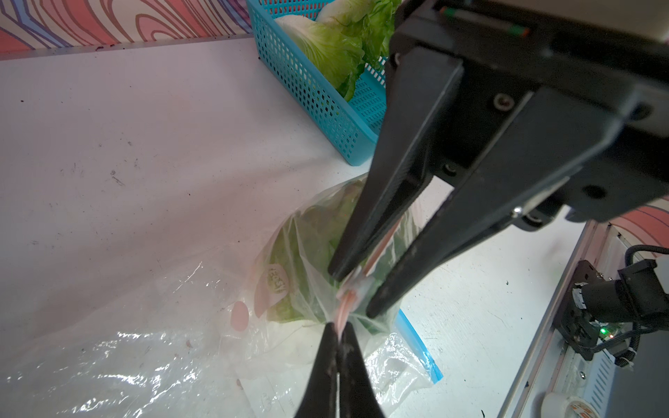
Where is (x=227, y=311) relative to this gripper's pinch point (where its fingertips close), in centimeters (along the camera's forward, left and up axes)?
(16.2, 11.9, -5.9)

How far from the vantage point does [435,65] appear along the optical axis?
8.2cm

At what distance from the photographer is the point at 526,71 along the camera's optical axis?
70 millimetres

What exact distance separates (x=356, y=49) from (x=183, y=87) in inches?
10.95

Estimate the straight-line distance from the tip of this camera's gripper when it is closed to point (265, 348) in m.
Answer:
0.201

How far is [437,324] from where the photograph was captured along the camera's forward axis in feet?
1.080

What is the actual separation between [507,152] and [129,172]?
37.5 cm

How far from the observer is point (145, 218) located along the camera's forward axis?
0.270m

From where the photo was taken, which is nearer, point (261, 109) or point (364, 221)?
point (364, 221)

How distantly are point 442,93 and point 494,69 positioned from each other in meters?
0.016

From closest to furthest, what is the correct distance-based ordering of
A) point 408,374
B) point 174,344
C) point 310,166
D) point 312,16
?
point 174,344, point 408,374, point 310,166, point 312,16

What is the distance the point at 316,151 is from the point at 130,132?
25.3 centimetres

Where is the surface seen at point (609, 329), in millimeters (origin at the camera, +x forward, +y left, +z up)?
(397, -467, -197)

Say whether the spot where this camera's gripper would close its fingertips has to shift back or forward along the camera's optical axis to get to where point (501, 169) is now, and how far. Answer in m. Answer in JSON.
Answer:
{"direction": "back", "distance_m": 0.027}

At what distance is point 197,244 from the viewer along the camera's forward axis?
276 mm

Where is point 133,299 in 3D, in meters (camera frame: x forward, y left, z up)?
(0.236, 0.204, -0.089)

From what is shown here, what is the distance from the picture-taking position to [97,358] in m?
0.211

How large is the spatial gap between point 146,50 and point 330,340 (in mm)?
502

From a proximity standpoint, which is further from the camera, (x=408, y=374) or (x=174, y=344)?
(x=408, y=374)

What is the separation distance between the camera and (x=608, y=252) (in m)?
0.535

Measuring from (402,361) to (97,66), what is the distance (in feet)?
1.846

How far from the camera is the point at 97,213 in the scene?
10.14 inches

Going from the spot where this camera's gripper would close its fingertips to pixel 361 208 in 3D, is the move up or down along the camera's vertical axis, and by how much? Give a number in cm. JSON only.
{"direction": "up", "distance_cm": 4.9}

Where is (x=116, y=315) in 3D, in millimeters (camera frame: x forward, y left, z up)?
(227, 214, -100)

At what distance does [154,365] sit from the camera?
22.1 centimetres

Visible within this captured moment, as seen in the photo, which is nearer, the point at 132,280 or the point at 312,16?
the point at 132,280

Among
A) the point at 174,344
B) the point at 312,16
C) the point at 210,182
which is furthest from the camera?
the point at 312,16
